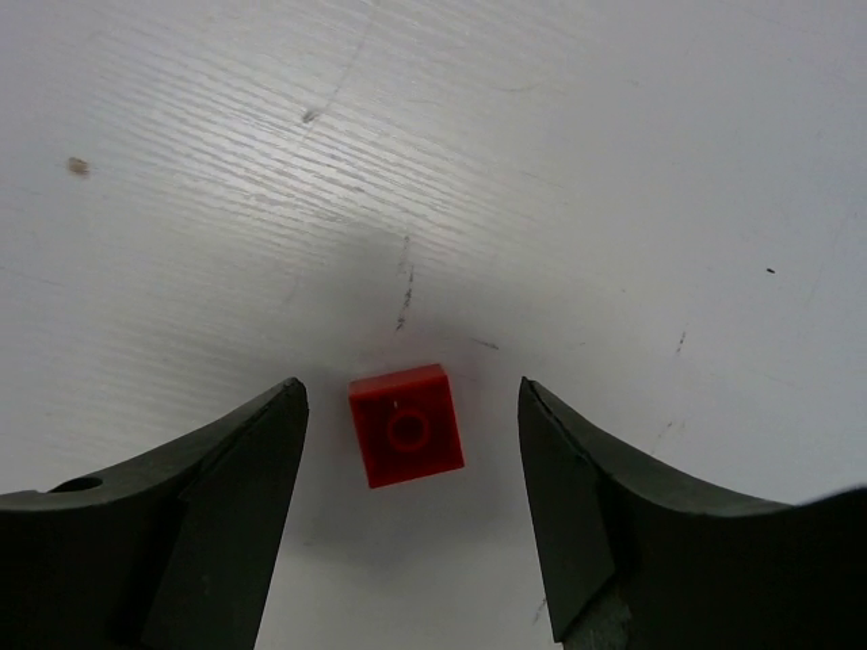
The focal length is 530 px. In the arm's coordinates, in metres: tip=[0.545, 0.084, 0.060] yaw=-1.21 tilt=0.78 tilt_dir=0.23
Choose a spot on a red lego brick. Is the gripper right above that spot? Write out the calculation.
Red lego brick: at (401, 409)
Going straight down, the gripper lands at: (405, 376)
Gap right in the image ≈ -0.002 m
Gap up in the image ≈ -0.010 m
Image right, in the arm's axes = (cos(yaw), sin(yaw)) = (cos(-1.21), sin(-1.21)) = (0.353, -0.936)
Image up, in the arm's axes = (-sin(yaw), cos(yaw)) = (0.936, 0.353)
Move = gap right * image right + gap up * image up = -0.002 * (0.353, -0.936) + (-0.010) * (0.936, 0.353) = (-0.010, -0.002) m
New position = tip + move = (0.545, 0.084) + (-0.010, -0.002) = (0.535, 0.082) m
Distance to move = sqrt((-0.010)^2 + (-0.002)^2) = 0.010 m
Lined up (within 0.02 m)? 0.010 < 0.02, so yes
